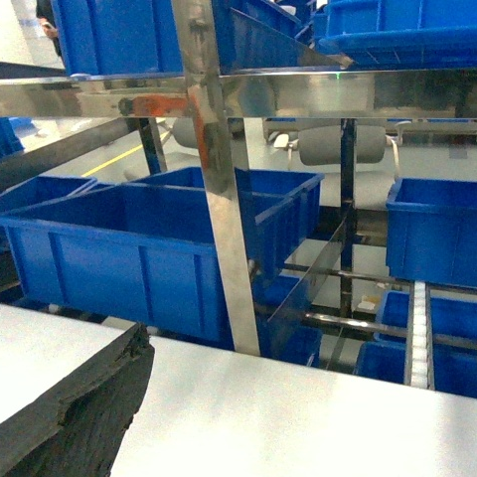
Input: What 3D move, in the hand's own frame, puts the fingertips on the deep blue bin @ x=382, y=34?
Output: right by 58 millimeters, then up by 60 millimeters, then forward by 240 millimeters
